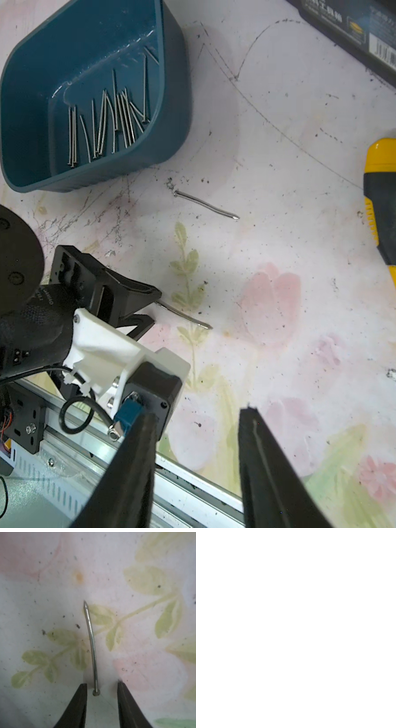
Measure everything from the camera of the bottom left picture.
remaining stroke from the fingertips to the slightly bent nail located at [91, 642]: 1 centimeter.
